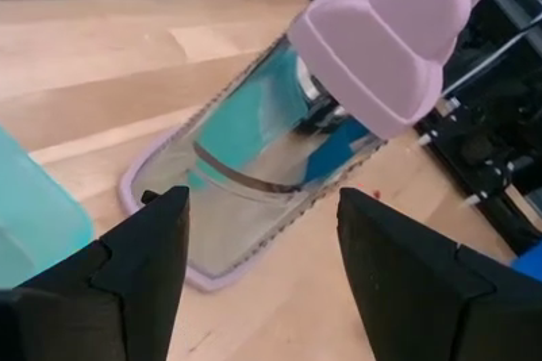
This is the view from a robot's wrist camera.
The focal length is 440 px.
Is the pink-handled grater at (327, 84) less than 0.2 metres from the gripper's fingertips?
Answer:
yep
